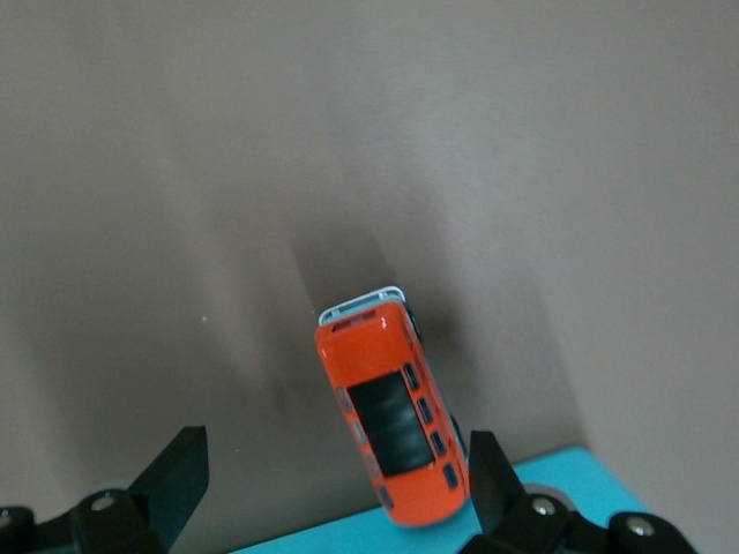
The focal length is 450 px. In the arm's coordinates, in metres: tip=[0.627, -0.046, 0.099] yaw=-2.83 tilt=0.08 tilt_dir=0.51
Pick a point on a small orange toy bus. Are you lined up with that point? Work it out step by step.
Small orange toy bus: pixel (367, 339)
Where the gripper would land: (356, 393)
Gap right in the picture ≈ 0.006 m
Gap up in the picture ≈ 0.025 m
Picture right, in the arm's axes = (cos(yaw), sin(yaw)) = (cos(-2.83), sin(-2.83)) = (-0.952, -0.307)
Picture up, in the arm's axes = (-sin(yaw), cos(yaw)) = (0.307, -0.952)
Move = gap right * picture right + gap up * picture up = 0.006 * (-0.952, -0.307) + 0.025 * (0.307, -0.952) = (0.002, -0.026) m
Target = tip + move = (0.627, -0.046) + (0.002, -0.026) = (0.629, -0.072) m
Length of the move = sqrt(0.002^2 + (-0.026)^2) = 0.026 m
Lined up (within 0.02 m)? 0.026 >= 0.02, so no
